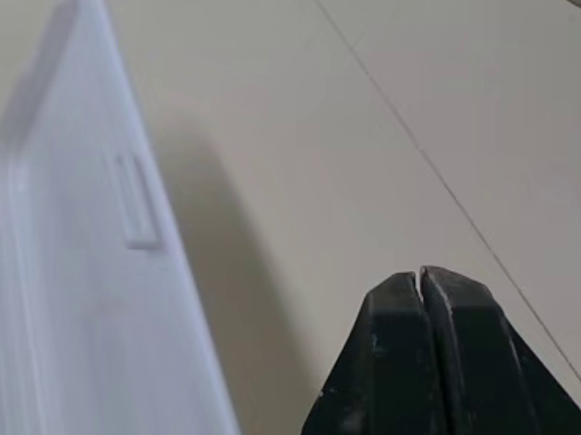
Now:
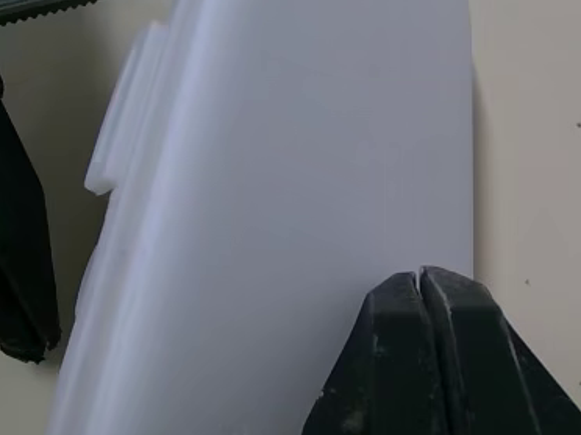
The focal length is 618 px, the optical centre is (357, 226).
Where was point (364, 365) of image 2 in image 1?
on the gripper
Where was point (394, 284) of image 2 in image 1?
on the gripper
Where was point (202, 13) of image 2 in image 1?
moved
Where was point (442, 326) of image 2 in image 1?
on the gripper
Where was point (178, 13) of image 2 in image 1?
moved
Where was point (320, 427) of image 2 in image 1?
on the gripper
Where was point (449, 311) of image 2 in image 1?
on the gripper
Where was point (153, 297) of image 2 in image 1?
moved
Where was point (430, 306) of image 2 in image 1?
on the gripper
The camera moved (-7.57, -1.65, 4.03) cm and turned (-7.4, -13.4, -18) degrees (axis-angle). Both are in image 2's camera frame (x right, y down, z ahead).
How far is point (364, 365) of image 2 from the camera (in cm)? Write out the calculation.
Match in image 1: it moves with the camera, so can't triangulate
Depth ≈ 7.0 cm
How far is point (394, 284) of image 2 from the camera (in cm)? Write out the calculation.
Match in image 1: it moves with the camera, so can't triangulate
Depth ≈ 8.4 cm
